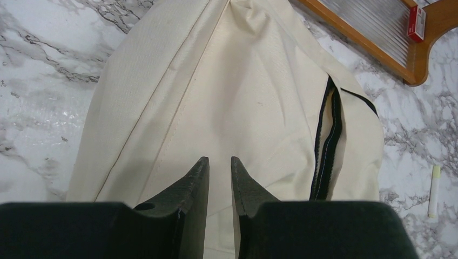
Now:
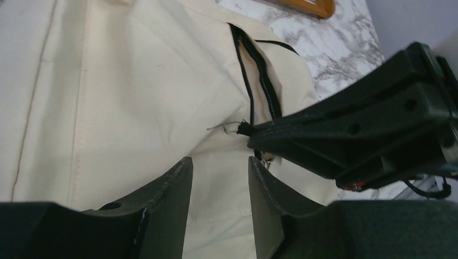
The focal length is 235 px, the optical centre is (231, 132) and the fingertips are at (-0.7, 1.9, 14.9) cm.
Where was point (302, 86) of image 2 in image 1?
[371, 150]
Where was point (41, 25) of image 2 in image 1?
[180, 36]
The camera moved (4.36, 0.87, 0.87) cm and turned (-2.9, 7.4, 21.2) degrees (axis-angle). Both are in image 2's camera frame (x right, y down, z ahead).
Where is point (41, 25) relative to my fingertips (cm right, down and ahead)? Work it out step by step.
In image 1: (180, 36)
Lens distortion: small
With the camera's turn undone = (180, 36) rotated by (2.9, -7.4, -21.2) degrees = (110, 50)
Shift in x = 110 - 41 = 69 px
Pixels from centre = 110 - 231 = -121 px
Depth = (focal length * move right - pixels from centre * move ahead) / shift = (235 * 4.36 - (-121) * 0.87) / 69 = (1024.6 - (-105.27)) / 69 = 1129.87 / 69 = 16.4 cm
Right of the camera ~ -13.5 cm
Down from the camera ~ -7.6 cm
From the fingertips = (right, down, depth) - fingertips = (-13.5, -7.6, 16.4) - (-0.7, 1.9, 14.9) = (-12.8, -9.5, 1.5) cm
Between the fingers? no
